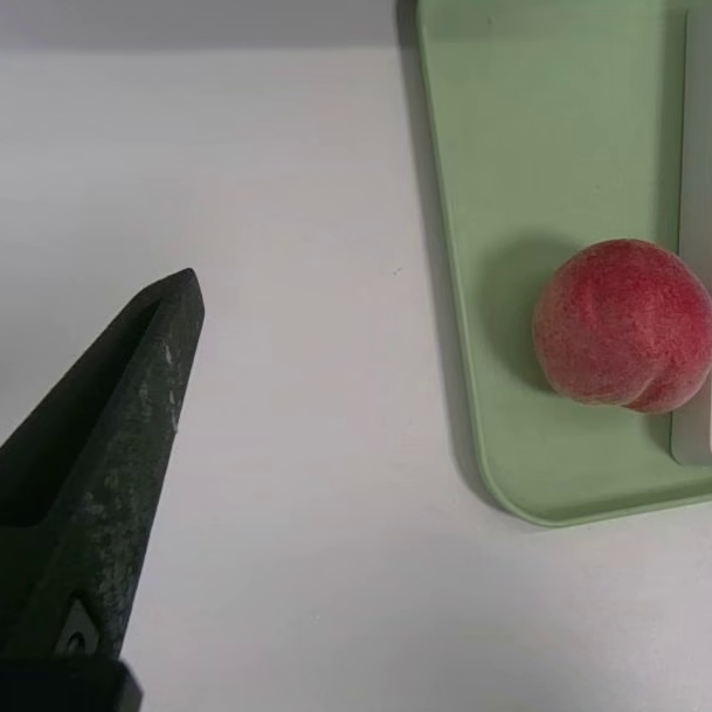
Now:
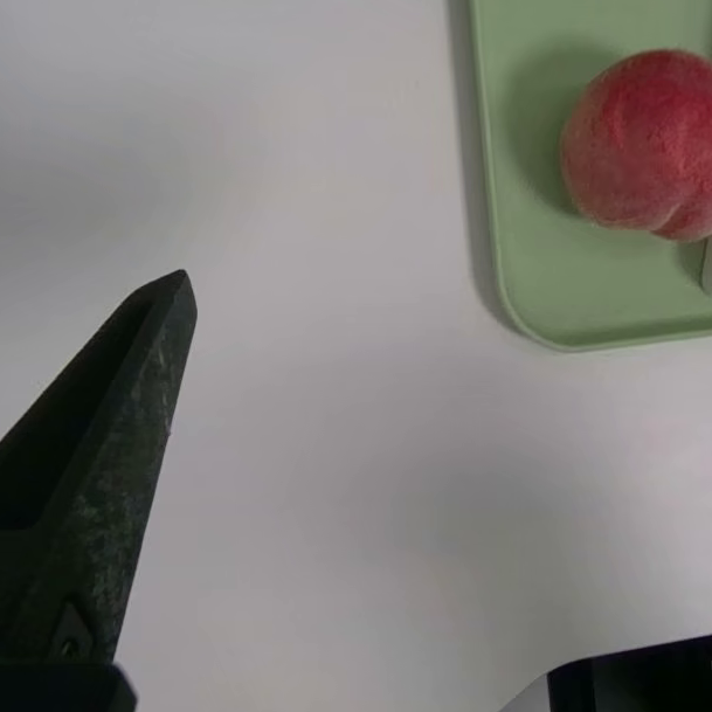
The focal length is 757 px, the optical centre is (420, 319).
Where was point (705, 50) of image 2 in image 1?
[654, 241]
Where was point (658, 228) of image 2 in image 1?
[631, 402]
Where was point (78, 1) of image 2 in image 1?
[73, 197]
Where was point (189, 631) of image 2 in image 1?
out of view
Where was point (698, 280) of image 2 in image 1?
[668, 450]
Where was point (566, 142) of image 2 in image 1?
[539, 322]
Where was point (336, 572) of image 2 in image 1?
out of view
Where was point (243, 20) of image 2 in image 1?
[231, 214]
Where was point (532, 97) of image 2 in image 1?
[501, 282]
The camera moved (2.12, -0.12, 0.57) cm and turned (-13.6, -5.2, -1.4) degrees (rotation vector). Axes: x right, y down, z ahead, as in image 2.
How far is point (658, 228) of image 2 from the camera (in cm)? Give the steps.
In image 1: (631, 402)
Lens distortion: small
Corrected for the turn = (631, 402) rotated by (13.6, 5.2, 1.4) degrees = (708, 227)
Shift in x = 708 - 658 = 50 px
Pixels from centre = 708 - 420 = 288 px
Depth = (focal length · move right - pixels from centre · move ahead) / shift = (757 · 2.12 - 288 · 0.57) / 50 = (1604.84 - 164.16) / 50 = 1440.68 / 50 = 28.8 cm
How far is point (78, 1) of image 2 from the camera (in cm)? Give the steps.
In image 1: (73, 197)
Lens distortion: small
Corrected for the turn = (73, 197) rotated by (13.6, 5.2, 1.4) degrees = (138, 2)
Shift in x = 138 - 78 = 60 px
Pixels from centre = 138 - 420 = -282 px
Depth = (focal length · move right - pixels from centre · move ahead) / shift = (757 · 2.12 - (-282) · 0.57) / 60 = (1604.84 - (-160.74)) / 60 = 1765.58 / 60 = 29.4 cm
